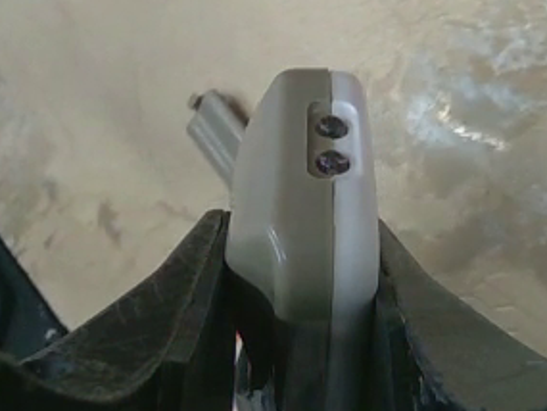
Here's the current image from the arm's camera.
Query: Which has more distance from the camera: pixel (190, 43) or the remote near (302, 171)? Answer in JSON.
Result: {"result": "pixel (190, 43)"}
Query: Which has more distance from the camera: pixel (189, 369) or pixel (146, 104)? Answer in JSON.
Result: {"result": "pixel (146, 104)"}
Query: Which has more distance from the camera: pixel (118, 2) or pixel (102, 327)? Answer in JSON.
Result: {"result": "pixel (118, 2)"}
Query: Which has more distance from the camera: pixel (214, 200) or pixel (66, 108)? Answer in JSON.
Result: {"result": "pixel (66, 108)"}
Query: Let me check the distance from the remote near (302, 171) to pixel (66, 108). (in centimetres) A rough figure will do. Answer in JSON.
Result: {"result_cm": 29}
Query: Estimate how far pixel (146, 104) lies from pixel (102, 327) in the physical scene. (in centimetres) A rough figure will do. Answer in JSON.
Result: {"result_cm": 25}
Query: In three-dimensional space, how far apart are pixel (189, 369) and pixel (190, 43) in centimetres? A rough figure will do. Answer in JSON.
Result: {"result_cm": 24}
